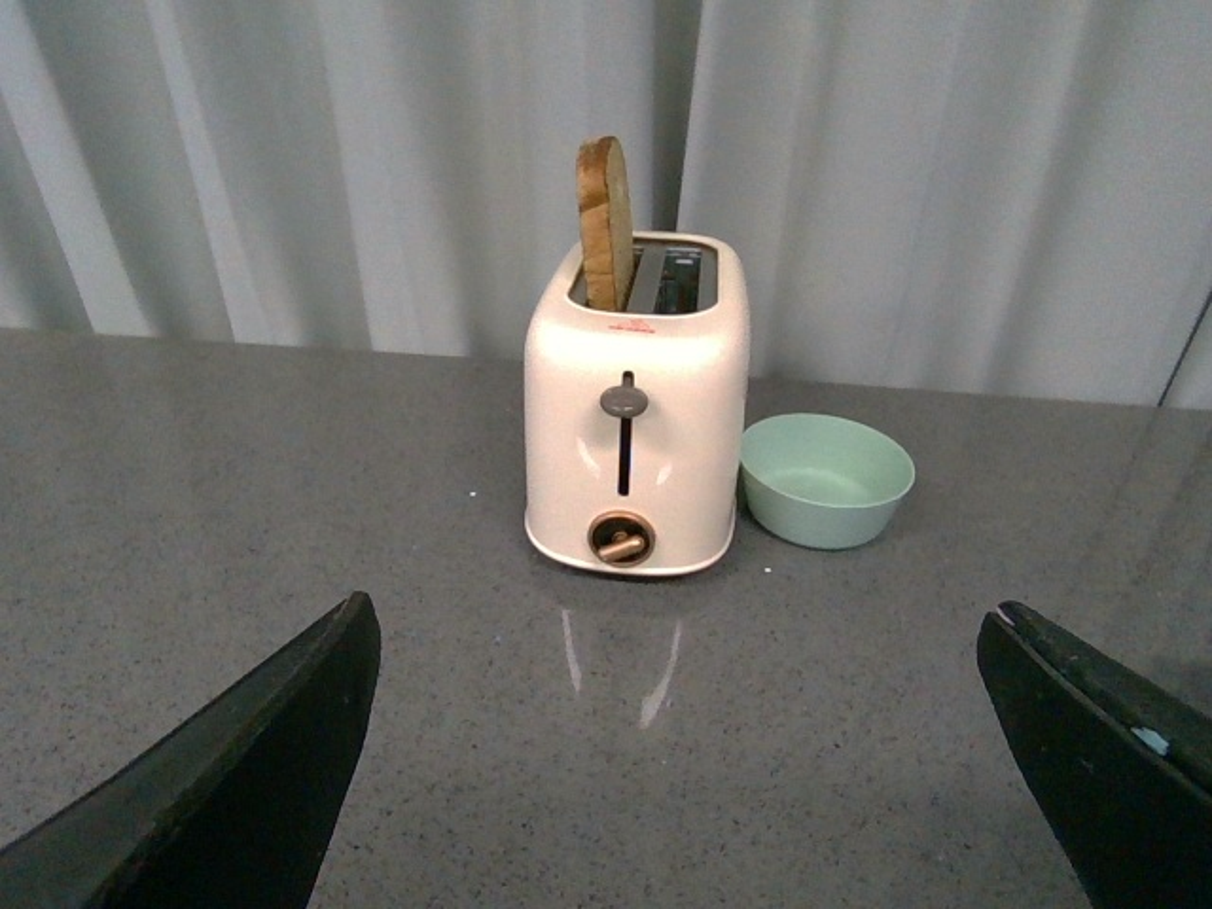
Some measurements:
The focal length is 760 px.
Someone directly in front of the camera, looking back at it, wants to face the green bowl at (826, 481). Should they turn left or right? Left.
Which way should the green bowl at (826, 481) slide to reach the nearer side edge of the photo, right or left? Right.
